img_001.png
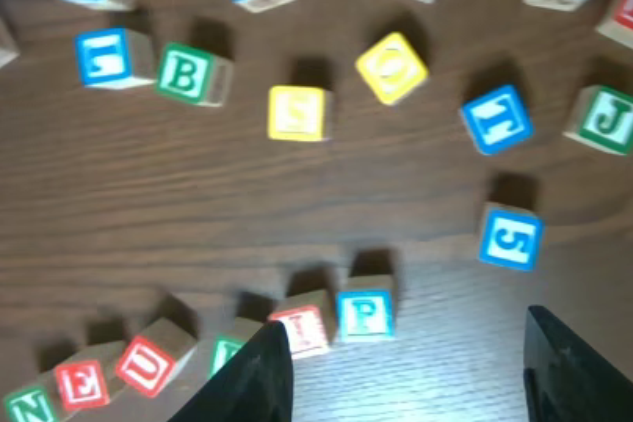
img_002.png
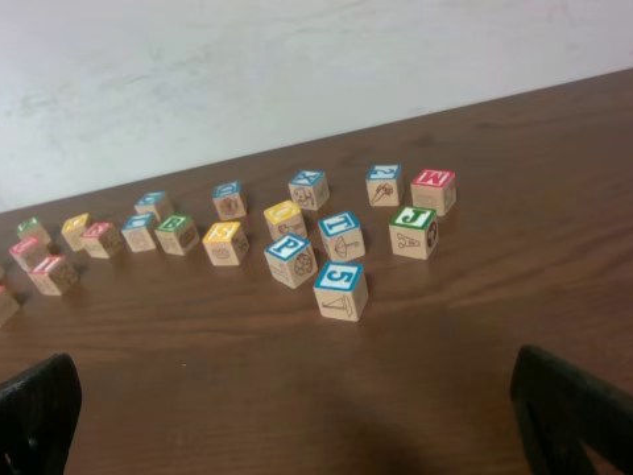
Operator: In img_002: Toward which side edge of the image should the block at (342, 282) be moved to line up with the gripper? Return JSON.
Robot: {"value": "left"}
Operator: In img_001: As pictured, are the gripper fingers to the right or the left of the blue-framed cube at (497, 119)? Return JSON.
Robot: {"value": "left"}
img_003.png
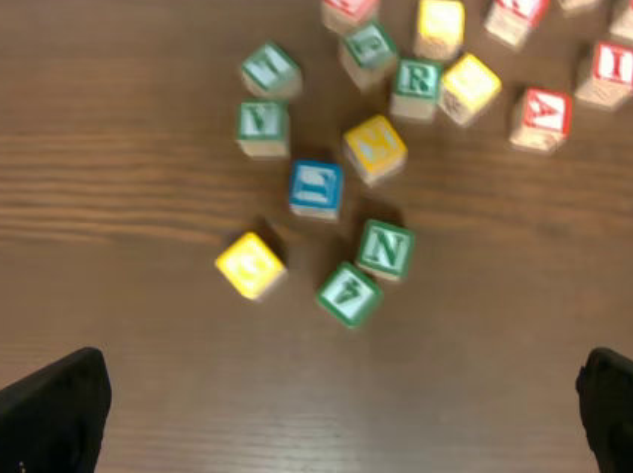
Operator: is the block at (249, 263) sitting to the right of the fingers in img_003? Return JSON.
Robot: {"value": false}
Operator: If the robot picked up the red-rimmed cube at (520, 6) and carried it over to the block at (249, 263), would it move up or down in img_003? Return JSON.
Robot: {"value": "down"}
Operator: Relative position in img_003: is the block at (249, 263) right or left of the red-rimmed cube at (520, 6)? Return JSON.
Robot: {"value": "left"}
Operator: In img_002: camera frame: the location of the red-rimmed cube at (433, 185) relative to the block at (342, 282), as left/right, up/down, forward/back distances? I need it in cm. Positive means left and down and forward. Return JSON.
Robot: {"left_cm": -9.0, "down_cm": -7.8, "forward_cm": 7.3}
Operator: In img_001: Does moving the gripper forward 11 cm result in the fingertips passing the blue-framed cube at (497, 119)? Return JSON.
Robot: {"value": false}
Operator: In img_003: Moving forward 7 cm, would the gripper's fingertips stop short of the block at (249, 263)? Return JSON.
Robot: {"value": true}
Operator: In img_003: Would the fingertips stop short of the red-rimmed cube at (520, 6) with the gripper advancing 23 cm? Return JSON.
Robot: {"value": true}
